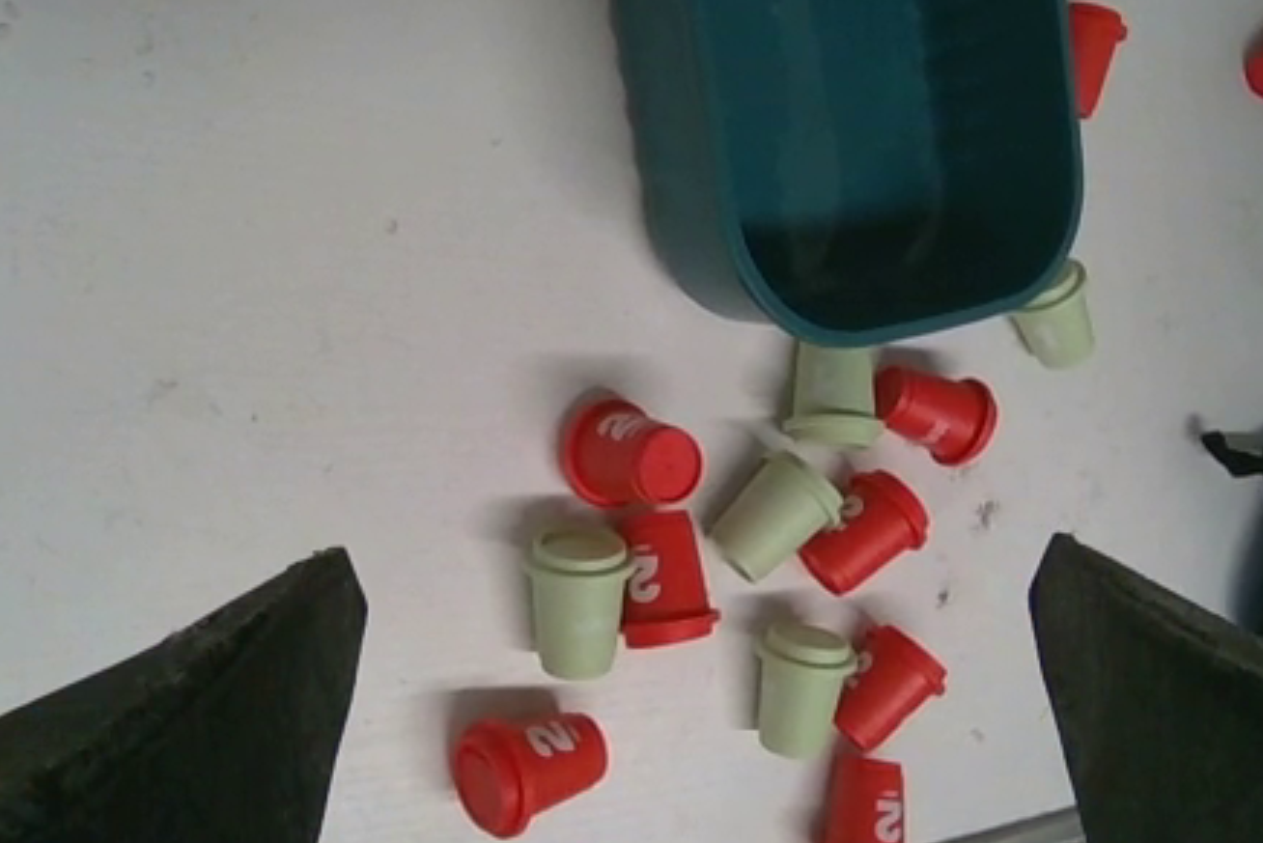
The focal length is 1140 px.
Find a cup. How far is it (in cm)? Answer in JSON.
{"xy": [517, 772], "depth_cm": 34.8}
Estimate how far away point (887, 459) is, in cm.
46.0
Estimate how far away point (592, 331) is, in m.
0.392
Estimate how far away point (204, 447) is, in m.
0.331
